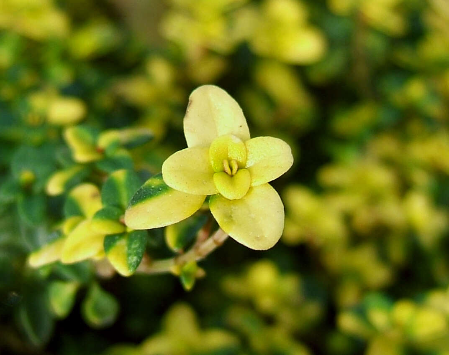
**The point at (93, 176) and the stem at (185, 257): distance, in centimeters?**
2.2 cm

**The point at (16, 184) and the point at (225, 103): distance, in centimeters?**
3.3 cm

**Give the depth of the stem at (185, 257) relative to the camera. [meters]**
0.096 m

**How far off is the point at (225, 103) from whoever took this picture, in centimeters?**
9.2 cm

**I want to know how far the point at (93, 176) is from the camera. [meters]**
0.111 m

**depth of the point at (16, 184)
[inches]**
4.3 in

